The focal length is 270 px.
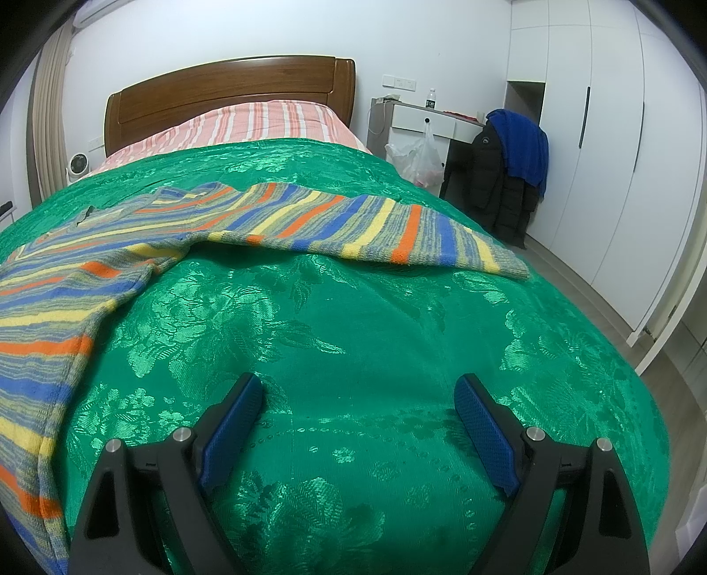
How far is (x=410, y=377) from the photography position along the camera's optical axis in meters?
0.11

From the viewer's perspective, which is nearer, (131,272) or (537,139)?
(131,272)

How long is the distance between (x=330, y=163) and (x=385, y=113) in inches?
53.82

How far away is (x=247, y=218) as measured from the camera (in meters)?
0.20

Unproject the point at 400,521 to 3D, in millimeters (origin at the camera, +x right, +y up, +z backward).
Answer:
(14, -66, -63)

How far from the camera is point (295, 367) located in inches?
4.25

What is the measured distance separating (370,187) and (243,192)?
163 mm

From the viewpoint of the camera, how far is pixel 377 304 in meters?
0.13

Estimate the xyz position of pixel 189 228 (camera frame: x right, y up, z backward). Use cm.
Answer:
(-14.0, 6.2, -19.6)

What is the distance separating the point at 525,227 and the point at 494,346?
213.7 cm

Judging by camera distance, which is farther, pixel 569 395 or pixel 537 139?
pixel 537 139

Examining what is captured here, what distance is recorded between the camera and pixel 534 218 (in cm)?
176.5

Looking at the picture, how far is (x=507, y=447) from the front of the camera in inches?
2.43

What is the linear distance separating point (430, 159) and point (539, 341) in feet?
5.55

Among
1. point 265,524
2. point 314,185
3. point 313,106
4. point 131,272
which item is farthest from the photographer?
point 313,106

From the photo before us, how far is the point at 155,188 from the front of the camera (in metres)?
0.36

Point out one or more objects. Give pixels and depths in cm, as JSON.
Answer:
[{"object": "blue garment", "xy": [522, 141], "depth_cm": 133.8}, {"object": "dark jacket", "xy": [494, 186], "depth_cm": 152.1}, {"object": "white desk", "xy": [428, 119], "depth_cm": 133.8}]

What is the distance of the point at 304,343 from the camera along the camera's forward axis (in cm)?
11.7
